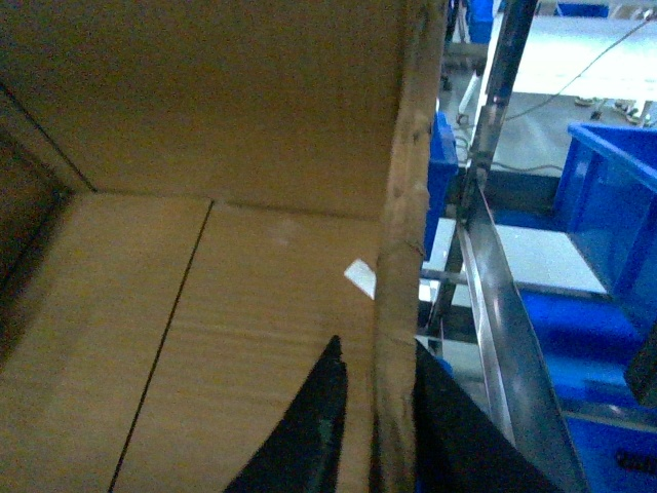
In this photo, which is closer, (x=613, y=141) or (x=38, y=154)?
(x=38, y=154)

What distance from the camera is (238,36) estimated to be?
179 millimetres

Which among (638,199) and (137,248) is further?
(638,199)

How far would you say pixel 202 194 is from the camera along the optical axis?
32.6 cm

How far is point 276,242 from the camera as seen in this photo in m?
0.311

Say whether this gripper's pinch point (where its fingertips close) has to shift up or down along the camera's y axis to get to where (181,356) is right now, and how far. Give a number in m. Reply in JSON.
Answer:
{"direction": "down", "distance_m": 0.045}

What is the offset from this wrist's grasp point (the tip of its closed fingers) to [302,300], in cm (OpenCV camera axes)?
(-3.3, 1.0, 18.6)

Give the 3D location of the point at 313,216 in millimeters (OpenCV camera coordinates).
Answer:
(-18, -29, 322)

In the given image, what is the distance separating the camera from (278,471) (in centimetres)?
6.1

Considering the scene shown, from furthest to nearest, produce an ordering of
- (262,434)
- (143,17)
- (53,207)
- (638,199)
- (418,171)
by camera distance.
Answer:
(638,199) → (53,207) → (262,434) → (143,17) → (418,171)

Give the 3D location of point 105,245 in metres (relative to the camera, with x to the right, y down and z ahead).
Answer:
(-0.179, -0.006, 0.316)

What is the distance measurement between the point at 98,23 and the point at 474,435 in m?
0.220

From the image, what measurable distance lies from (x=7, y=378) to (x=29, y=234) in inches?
4.45

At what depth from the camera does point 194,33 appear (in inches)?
7.11

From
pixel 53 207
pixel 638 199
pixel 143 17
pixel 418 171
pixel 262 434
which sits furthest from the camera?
pixel 638 199

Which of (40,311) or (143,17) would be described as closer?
(143,17)

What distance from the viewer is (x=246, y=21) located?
0.563 ft

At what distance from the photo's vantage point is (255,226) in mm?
319

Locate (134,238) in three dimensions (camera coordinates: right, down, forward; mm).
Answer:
(-157, -11, 318)

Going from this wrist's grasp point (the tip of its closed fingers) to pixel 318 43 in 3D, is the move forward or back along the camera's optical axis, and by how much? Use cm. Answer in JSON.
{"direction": "forward", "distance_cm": 7.5}

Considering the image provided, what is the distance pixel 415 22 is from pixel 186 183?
229 mm

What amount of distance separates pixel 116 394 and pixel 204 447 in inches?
2.68

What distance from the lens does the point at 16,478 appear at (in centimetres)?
23.2

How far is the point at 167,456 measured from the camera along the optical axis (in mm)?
236

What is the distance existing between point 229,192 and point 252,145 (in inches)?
2.57

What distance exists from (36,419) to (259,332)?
0.143m

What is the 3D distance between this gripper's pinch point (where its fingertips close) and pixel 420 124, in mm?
60
